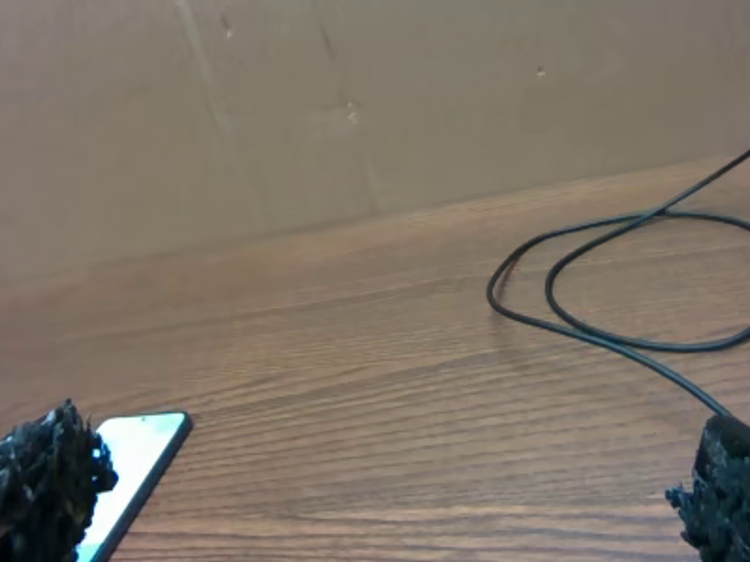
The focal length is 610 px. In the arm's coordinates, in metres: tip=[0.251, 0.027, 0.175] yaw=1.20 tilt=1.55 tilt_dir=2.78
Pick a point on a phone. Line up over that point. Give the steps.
Phone: pixel (141, 438)
Where the gripper would land: below the picture
Gap right in the picture ≈ -0.230 m
Gap up in the picture ≈ 0.231 m
Picture right, in the arm's axes = (cos(yaw), sin(yaw)) = (cos(1.20), sin(1.20)) = (0.362, 0.932)
Picture up, in the arm's axes = (-sin(yaw), cos(yaw)) = (-0.932, 0.362)
Move = gap right × picture right + gap up × picture up = -0.230 × (0.362, 0.932) + 0.231 × (-0.932, 0.362) = (-0.299, -0.131) m
Target = tip + move = (0.251, 0.027) + (-0.299, -0.131) = (-0.048, -0.104) m
Length of the move = √((-0.299)² + (-0.131)²) = 0.326 m
Lined up already (within 0.02 m)? 0.326 ≥ 0.02, so no
